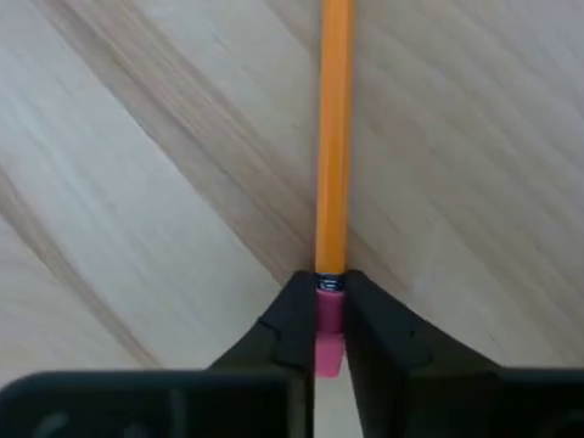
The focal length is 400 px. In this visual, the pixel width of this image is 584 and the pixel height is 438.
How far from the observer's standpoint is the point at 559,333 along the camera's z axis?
9.2 centimetres

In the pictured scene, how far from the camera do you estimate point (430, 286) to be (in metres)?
0.09

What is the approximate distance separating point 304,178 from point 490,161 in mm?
42

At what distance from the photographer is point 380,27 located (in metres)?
0.09

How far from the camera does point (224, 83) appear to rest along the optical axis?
88 millimetres

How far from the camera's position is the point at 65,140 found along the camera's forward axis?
0.09 metres

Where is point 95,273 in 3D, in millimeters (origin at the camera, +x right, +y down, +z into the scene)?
(-47, 13, 95)

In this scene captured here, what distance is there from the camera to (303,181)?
0.295ft

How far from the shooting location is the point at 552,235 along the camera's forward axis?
8.9 centimetres

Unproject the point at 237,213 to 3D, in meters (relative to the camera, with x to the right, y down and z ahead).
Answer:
(-0.013, -0.001, 0.091)

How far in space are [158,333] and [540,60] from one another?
4.23 inches

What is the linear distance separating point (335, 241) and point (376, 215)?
0.01 metres

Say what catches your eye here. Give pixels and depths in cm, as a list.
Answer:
- pencil (333, 134): 8.4 cm

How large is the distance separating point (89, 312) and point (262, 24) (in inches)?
3.10

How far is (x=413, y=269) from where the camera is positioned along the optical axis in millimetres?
91
